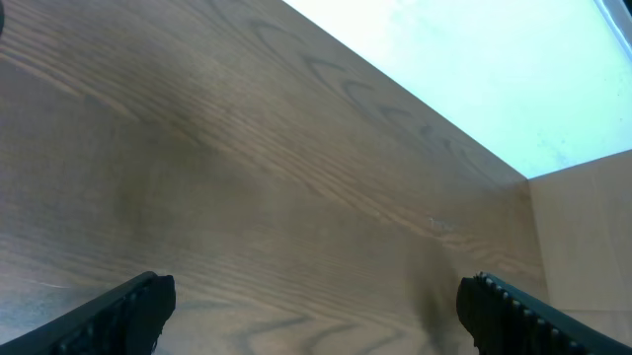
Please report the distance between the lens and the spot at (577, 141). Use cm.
approx. 86.0 centimetres
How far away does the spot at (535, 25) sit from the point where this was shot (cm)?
approx. 58.5 centimetres
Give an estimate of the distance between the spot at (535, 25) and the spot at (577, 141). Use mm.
approx. 447 millimetres
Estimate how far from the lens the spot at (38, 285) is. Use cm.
approx. 28.7 centimetres
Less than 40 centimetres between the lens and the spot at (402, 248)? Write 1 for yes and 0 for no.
0
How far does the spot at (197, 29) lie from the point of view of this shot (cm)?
approx. 46.8 centimetres
